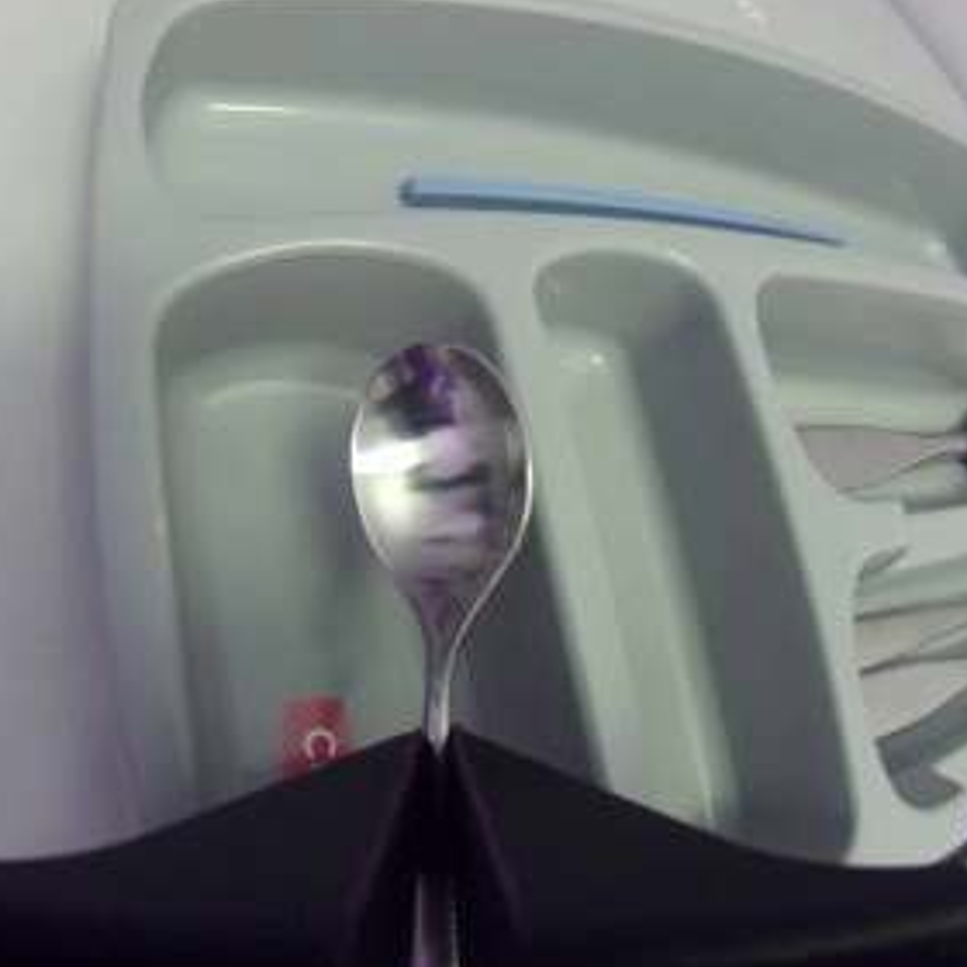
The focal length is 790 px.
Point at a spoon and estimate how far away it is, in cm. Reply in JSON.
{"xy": [443, 461], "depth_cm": 11.1}
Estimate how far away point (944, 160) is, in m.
0.239
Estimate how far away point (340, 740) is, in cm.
13.5
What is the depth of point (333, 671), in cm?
14.0
